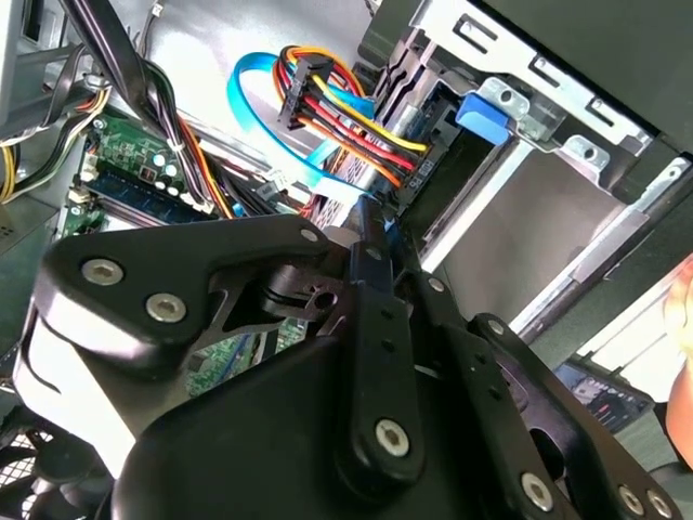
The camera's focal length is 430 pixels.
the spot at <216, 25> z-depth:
10.3 inches
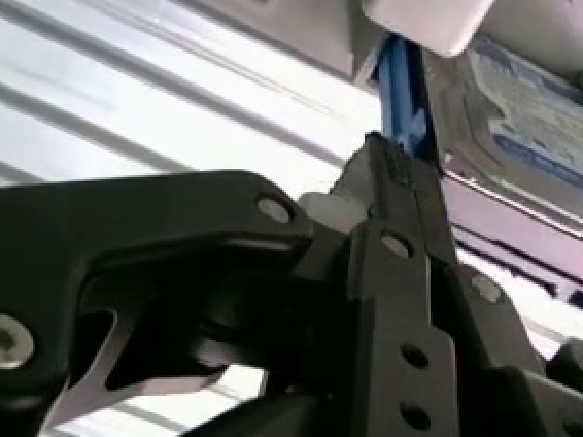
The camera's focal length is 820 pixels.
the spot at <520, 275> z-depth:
9.0 inches
